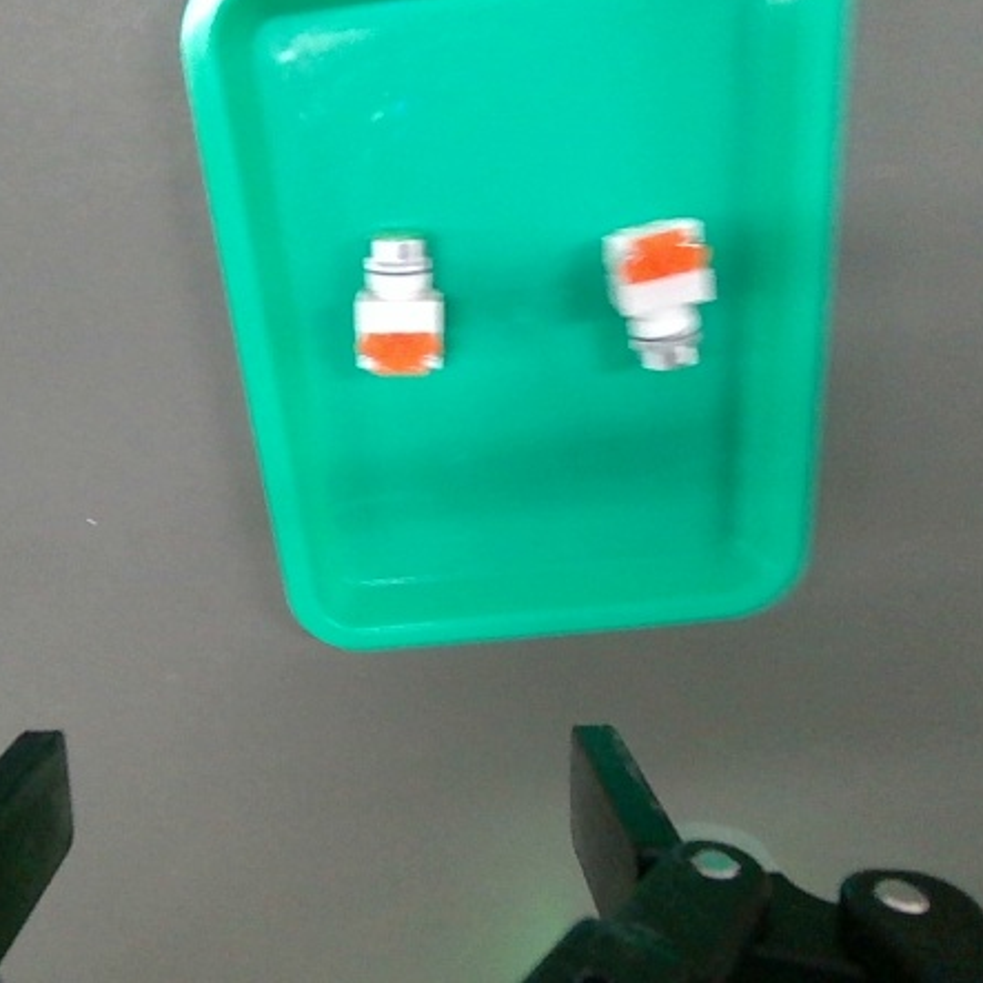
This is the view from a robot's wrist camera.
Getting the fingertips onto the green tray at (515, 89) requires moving 7.0 cm right, 20.4 cm up and 22.6 cm forward.
